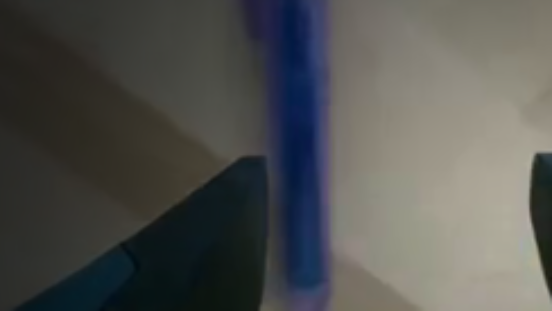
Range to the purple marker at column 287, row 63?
12.9 centimetres
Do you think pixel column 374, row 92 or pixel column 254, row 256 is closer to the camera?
pixel column 254, row 256
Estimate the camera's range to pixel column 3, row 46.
12.9 centimetres
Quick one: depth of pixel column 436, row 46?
13.3 centimetres
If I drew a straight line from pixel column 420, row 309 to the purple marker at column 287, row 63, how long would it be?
6.2 centimetres
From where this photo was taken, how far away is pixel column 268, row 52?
13.0 centimetres
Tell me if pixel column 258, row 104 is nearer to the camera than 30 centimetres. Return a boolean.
true
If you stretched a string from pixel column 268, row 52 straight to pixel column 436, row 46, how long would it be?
3.4 centimetres
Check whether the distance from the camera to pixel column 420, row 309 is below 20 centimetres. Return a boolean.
true
